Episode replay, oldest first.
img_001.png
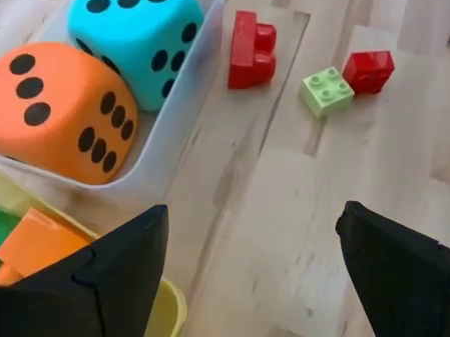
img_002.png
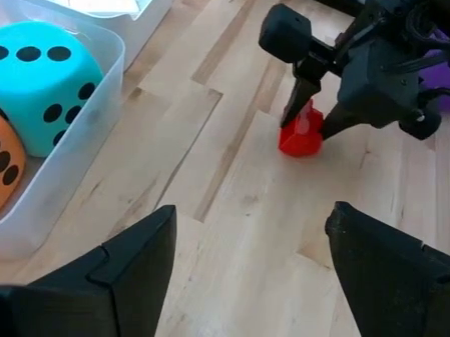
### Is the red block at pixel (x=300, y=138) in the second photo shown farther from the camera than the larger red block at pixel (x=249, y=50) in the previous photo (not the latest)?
yep

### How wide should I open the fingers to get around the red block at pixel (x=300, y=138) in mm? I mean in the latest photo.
58 mm

